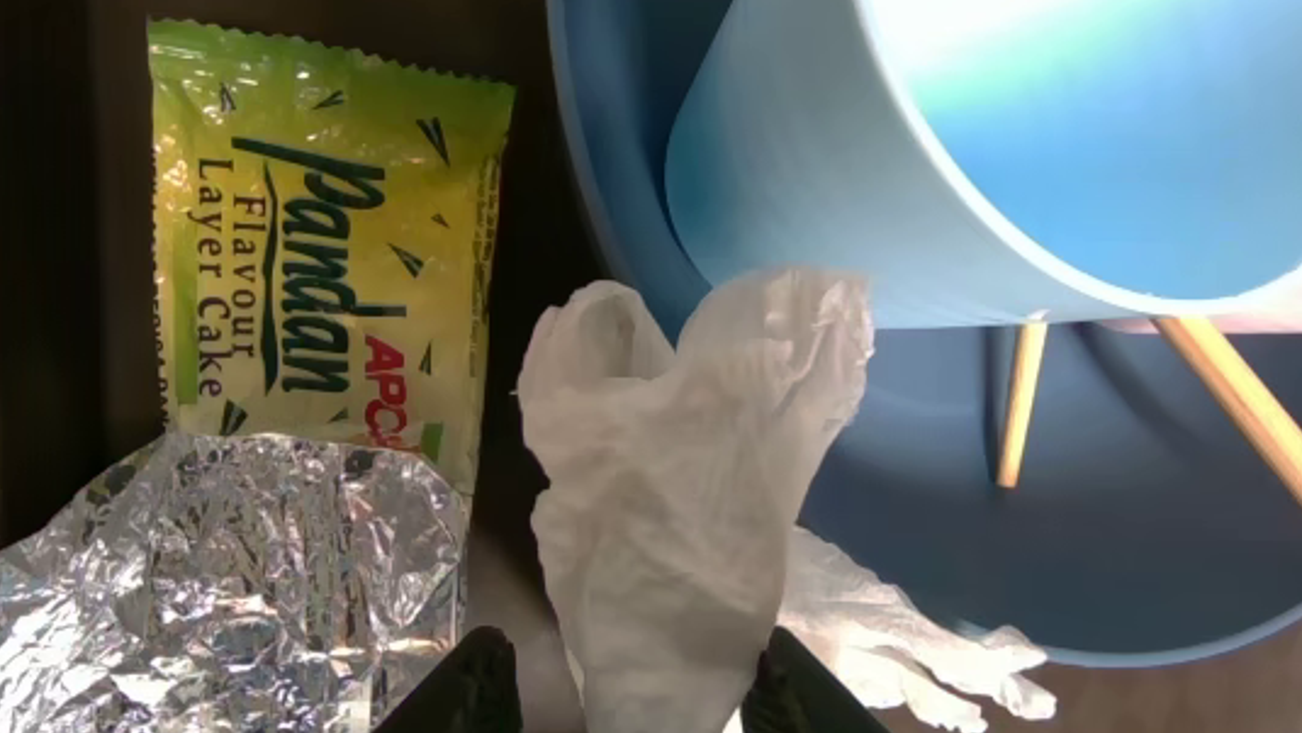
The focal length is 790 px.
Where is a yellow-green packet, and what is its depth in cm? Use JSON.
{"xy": [327, 144], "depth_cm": 12.9}
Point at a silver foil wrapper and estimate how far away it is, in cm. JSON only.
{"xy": [154, 670], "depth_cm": 12.3}
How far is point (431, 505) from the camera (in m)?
0.13
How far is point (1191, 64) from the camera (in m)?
0.11
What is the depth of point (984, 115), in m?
0.14
